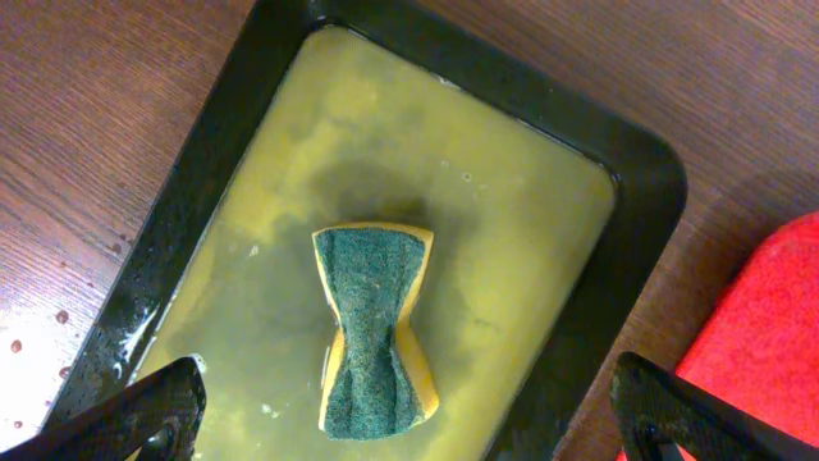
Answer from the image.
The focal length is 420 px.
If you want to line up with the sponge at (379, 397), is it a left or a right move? left
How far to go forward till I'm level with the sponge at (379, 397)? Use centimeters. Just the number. 5.9
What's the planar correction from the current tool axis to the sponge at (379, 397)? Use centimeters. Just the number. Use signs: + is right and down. [-1.3, 7.2]
